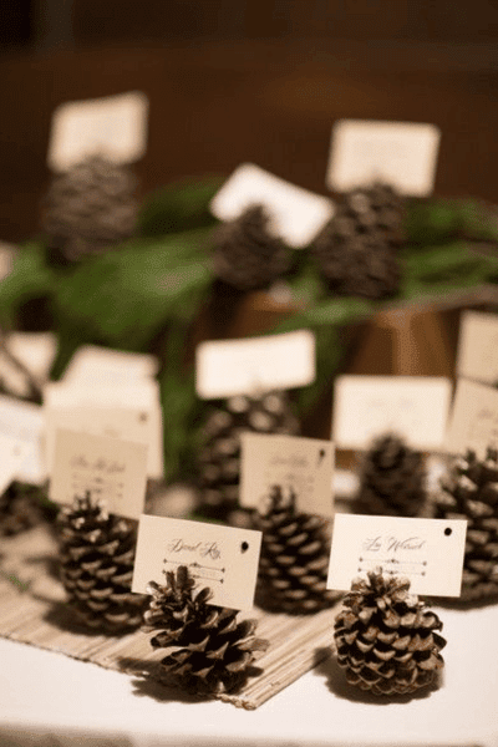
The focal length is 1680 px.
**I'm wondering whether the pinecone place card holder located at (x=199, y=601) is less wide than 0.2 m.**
Yes

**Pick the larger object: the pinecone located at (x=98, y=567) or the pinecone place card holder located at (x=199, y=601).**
The pinecone place card holder

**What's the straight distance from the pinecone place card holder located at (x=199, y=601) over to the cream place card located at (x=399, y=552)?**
About 0.132 m

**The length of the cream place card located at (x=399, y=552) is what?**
About 0.084 m

